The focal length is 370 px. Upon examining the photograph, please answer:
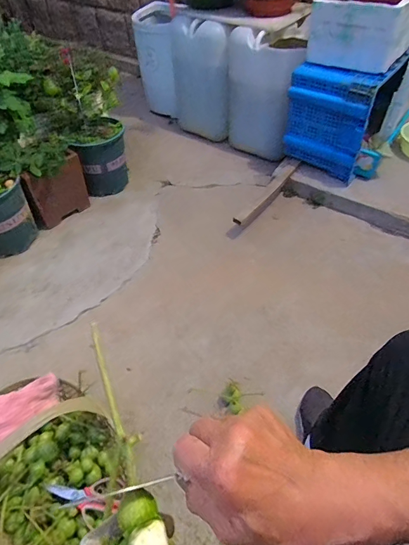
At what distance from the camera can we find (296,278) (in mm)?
1176

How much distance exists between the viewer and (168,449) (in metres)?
0.893

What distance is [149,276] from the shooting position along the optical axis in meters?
1.189

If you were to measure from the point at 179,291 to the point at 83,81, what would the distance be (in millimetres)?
856

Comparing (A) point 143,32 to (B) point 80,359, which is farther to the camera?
(A) point 143,32

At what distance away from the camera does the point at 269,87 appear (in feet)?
4.355

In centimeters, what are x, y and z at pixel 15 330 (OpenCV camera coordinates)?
(-55.0, 16.7, 107.6)

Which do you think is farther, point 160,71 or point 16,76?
point 160,71

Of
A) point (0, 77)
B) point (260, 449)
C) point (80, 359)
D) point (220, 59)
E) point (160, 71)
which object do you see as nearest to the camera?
point (260, 449)

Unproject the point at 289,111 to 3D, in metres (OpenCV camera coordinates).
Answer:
(0.312, -0.594, 1.314)

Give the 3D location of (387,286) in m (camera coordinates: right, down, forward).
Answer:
(0.554, 0.041, 1.127)

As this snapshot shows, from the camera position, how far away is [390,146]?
1395 mm

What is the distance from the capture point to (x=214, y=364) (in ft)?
3.357

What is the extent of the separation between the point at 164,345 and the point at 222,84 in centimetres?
111.2

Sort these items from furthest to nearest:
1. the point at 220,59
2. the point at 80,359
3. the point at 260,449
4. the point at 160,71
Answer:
1. the point at 160,71
2. the point at 220,59
3. the point at 80,359
4. the point at 260,449

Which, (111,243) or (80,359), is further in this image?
(111,243)

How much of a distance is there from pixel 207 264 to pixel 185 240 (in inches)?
5.40

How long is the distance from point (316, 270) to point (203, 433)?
38.60 inches

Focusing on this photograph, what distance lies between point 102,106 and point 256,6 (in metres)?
0.743

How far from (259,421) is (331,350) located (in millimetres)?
751

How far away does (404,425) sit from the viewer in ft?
1.833

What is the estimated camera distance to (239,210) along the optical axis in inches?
50.24

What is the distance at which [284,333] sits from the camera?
1.034 m
